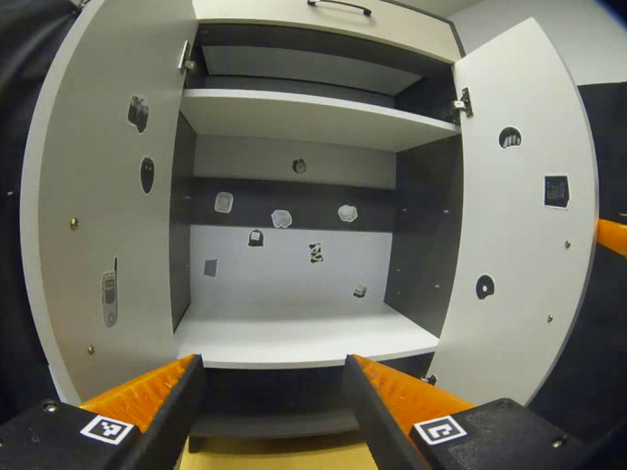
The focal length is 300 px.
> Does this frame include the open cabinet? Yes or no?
yes
